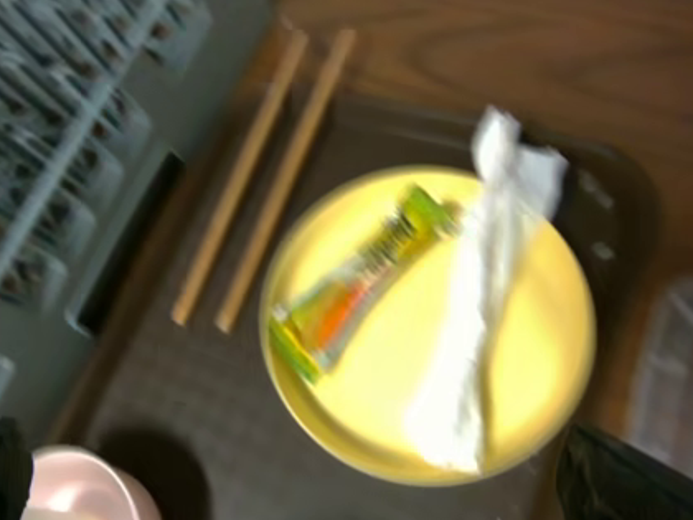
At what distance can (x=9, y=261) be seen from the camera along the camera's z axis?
300 mm

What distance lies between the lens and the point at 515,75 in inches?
15.22

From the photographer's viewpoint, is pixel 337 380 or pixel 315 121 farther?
pixel 315 121

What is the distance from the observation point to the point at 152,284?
382 mm

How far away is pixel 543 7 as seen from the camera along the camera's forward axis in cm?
40.2

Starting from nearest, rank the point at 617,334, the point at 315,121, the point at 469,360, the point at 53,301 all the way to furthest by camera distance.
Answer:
the point at 469,360, the point at 617,334, the point at 53,301, the point at 315,121

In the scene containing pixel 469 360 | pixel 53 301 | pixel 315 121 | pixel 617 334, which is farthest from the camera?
pixel 315 121

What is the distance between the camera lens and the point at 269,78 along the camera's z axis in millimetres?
432

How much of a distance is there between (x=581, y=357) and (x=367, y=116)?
0.214 metres

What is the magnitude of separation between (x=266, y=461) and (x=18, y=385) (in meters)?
0.171

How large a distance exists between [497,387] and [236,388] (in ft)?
0.521

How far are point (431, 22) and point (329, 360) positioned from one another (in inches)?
10.62

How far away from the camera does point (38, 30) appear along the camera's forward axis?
1.409 ft

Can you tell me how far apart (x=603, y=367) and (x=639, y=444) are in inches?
1.63

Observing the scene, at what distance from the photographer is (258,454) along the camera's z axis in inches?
12.73

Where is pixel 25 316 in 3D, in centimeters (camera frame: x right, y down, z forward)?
(-20.5, 3.6, 32.1)

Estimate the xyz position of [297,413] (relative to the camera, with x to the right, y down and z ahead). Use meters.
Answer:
(-0.029, 0.090, 0.309)

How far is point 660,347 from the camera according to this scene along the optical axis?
30.2 centimetres

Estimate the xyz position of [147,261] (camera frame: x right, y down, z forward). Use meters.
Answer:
(-0.150, 0.001, 0.390)

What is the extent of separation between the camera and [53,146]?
0.440 meters

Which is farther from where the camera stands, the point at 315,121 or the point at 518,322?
the point at 315,121

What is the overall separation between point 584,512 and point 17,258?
325 millimetres

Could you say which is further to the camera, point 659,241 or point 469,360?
point 659,241
